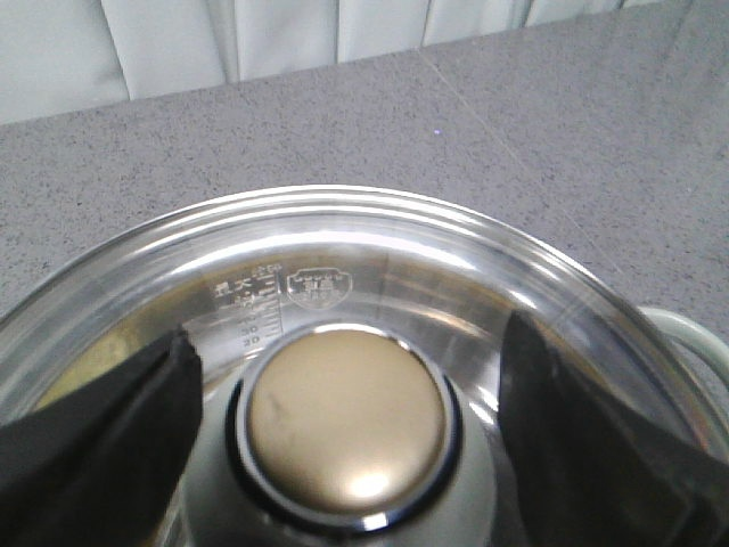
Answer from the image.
Q: what depth is point (139, 195) at
Report lengths in millimetres.
A: 404 mm
Q: In terms of distance from the camera, does point (696, 74) exceed point (527, 441)? Reply YES or NO.
A: YES
Q: Estimate how far from the lens point (669, 184) is. Report lengths in millimetres.
A: 449 mm
Q: Point (273, 266): less than 400 mm from camera? Reply YES or NO.
A: YES
Q: Point (564, 170) — depth? Report lengths in millimetres.
A: 452 mm
